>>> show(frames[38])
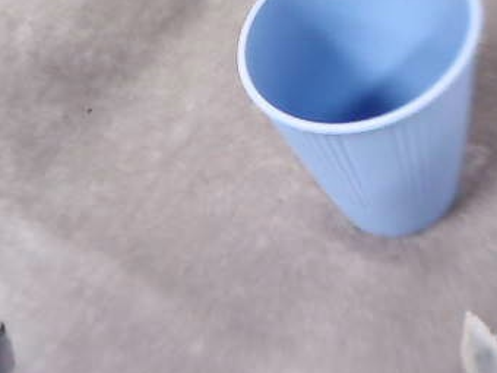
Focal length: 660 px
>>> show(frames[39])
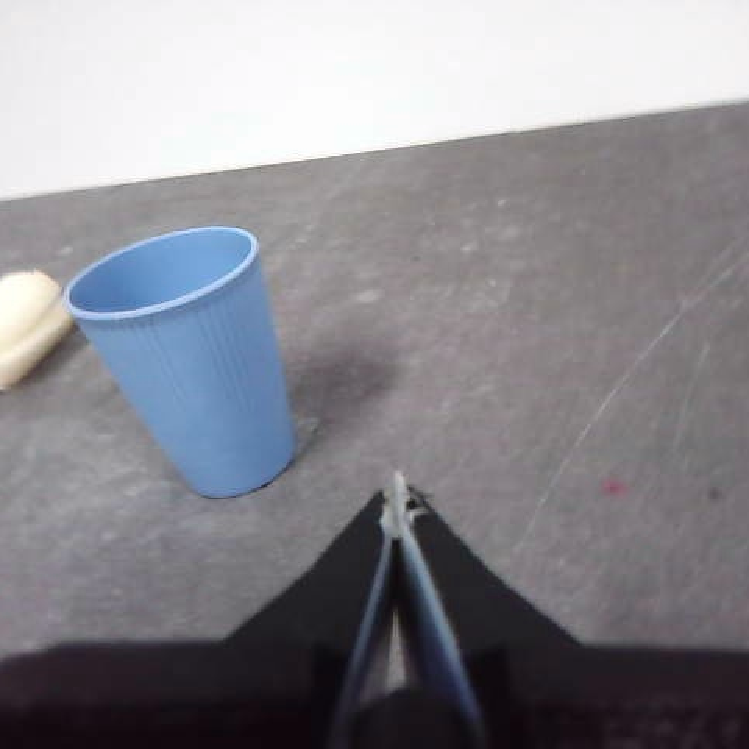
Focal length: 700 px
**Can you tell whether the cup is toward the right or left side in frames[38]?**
right

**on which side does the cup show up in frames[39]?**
left

